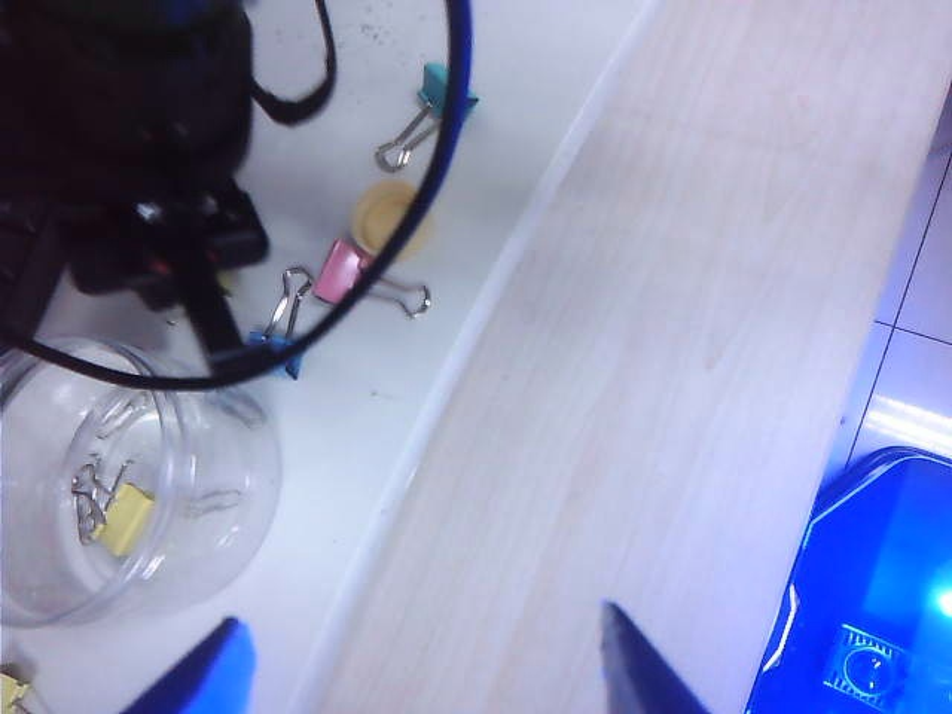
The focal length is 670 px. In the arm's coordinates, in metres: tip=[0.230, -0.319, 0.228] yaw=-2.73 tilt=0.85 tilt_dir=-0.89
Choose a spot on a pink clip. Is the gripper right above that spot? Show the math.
Pink clip: at (345, 264)
Spot straight below the gripper: (605, 595)
Offset right in the image ≈ -0.096 m
Offset up in the image ≈ 0.132 m
Image right, in the arm's axes = (cos(yaw), sin(yaw)) = (cos(-2.73), sin(-2.73)) = (-0.916, -0.400)
Image up, in the arm's axes = (-sin(yaw), cos(yaw)) = (0.400, -0.916)
Move = offset right × image right + offset up × image up = -0.096 × (-0.916, -0.400) + 0.132 × (0.400, -0.916) = (0.141, -0.083) m
Target = tip + move = (0.230, -0.319) + (0.141, -0.083) = (0.371, -0.402) m
Length of the move = √(0.141² + (-0.083)²) = 0.164 m
Lined up (within 0.02 m)? 0.164 ≥ 0.02, so no
